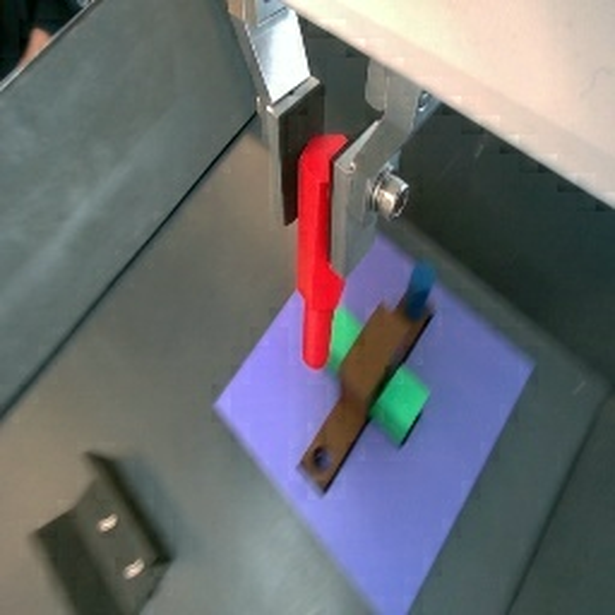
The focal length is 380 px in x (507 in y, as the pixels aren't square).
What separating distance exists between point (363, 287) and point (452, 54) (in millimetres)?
352

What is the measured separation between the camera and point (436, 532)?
33.2cm

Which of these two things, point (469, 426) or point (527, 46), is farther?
point (469, 426)

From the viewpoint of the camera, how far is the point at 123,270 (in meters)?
0.53

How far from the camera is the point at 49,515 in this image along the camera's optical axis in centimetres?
43.0

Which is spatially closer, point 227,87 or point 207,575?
point 207,575

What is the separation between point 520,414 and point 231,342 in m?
0.34

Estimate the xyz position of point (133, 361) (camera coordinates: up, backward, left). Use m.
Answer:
(-0.053, -0.480, 0.215)

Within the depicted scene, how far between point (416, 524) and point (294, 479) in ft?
0.38

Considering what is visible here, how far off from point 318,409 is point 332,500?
0.07 metres

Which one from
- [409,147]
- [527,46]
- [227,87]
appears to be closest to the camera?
[527,46]

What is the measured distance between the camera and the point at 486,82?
65 millimetres

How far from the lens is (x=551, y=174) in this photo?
1.106ft

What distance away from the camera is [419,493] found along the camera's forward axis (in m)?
0.34

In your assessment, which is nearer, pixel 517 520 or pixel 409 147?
pixel 517 520

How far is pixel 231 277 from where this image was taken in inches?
19.77

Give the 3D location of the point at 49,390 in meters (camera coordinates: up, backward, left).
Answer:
(-0.081, -0.480, 0.326)

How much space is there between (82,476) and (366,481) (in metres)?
0.33

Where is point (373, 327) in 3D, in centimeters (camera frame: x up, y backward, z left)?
(-1.3, -31.6, -6.1)

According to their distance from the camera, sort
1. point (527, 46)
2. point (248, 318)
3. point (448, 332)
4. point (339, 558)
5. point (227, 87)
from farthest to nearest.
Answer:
point (227, 87)
point (248, 318)
point (448, 332)
point (339, 558)
point (527, 46)

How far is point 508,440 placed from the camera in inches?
15.68

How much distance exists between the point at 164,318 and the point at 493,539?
1.396 feet

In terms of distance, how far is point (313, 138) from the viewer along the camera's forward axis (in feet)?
0.45
